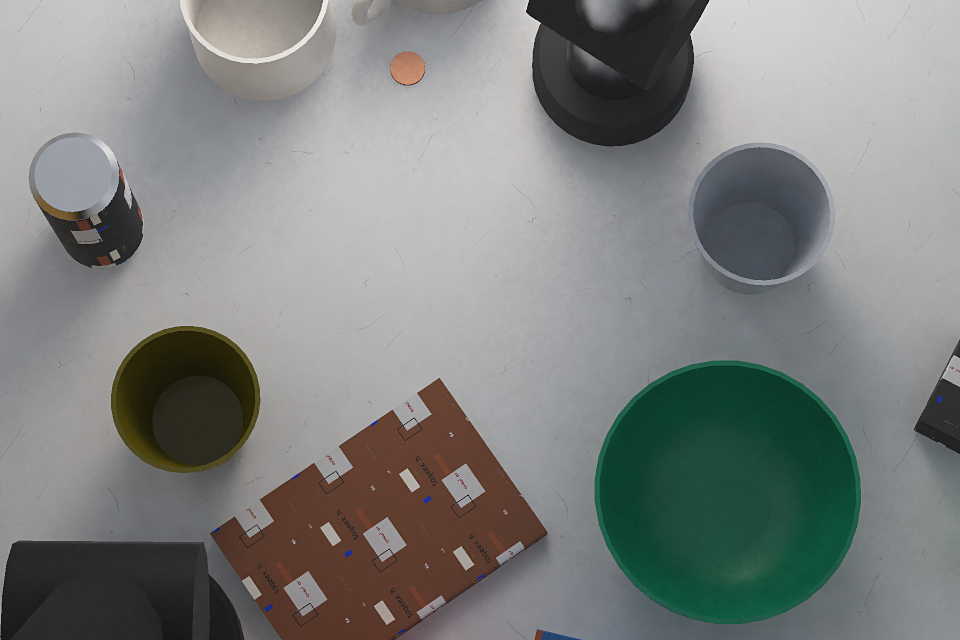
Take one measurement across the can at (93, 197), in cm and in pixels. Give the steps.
True size ≈ 5.2 cm
Endpoints: (47, 220), (126, 181)
Apparent size = sqrt((126 - 47)^2 + (220 - 181)^2) = 88 px
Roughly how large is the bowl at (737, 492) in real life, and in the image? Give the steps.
True size ≈ 15.7 cm
Endpoints: (595, 492), (860, 492)
Apparent size = 860 - 595 = 265 px
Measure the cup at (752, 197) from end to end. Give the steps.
True size ≈ 8.9 cm
Endpoints: (729, 150), (793, 278)
Apparent size = sqrt((793 - 729)^2 + (278 - 150)^2) = 143 px
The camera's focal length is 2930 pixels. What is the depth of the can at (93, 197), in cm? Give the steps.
Distance from the camera = focal length * true size / apparent size = 2930 * 5.2 / 88 = 173.1 cm
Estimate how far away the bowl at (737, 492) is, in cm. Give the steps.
Distance from the camera = focal length * true size / apparent size = 2930 * 15.7 / 265 = 173.6 cm
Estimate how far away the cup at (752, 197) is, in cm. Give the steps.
Distance from the camera = focal length * true size / apparent size = 2930 * 8.9 / 143 = 182.4 cm
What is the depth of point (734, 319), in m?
1.826
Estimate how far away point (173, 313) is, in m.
1.829
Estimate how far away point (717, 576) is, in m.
1.786
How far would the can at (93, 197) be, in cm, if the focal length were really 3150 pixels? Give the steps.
Distance from the camera = focal length * true size / apparent size = 3150 * 5.2 / 88 = 186.1 cm
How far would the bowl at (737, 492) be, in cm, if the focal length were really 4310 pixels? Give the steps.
Distance from the camera = focal length * true size / apparent size = 4310 * 15.7 / 265 = 255.3 cm
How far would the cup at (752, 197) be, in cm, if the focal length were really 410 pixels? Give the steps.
Distance from the camera = focal length * true size / apparent size = 410 * 8.9 / 143 = 25.5 cm
